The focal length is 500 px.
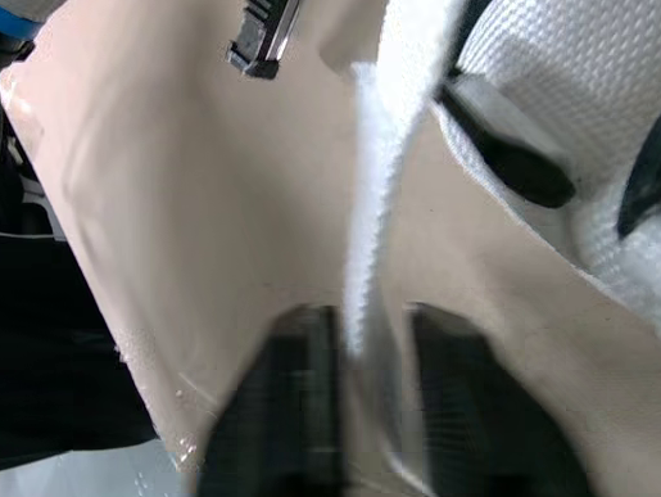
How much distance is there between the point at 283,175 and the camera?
0.15 m

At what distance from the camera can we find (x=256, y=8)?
0.12 m

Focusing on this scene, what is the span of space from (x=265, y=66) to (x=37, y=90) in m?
0.24

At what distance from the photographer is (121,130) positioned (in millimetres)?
227

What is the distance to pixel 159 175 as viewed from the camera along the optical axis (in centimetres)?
20.0

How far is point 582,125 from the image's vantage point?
0.07 m

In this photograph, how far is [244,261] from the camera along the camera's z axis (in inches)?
6.33

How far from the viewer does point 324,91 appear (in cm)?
14.4

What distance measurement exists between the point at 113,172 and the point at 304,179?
126 mm

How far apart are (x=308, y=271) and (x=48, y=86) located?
246mm

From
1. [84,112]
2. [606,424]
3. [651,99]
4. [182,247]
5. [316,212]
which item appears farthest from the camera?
[84,112]

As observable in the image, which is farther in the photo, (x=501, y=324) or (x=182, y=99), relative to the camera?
(x=182, y=99)

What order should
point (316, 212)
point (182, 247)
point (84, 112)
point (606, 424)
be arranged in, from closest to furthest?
point (606, 424)
point (316, 212)
point (182, 247)
point (84, 112)

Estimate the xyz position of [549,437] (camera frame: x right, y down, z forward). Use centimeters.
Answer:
(2.9, 2.5, 6.5)

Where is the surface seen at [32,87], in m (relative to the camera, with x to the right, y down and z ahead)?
(-0.188, -0.101, 0.310)

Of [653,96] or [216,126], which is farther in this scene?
[216,126]

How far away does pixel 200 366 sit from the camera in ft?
0.57

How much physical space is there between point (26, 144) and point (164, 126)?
0.560 feet

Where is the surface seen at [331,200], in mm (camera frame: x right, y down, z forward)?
(0, -13, 139)

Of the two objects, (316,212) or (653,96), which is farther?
(316,212)

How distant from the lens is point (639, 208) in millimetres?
63

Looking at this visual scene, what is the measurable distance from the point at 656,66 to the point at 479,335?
0.152ft

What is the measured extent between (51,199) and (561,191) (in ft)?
0.94
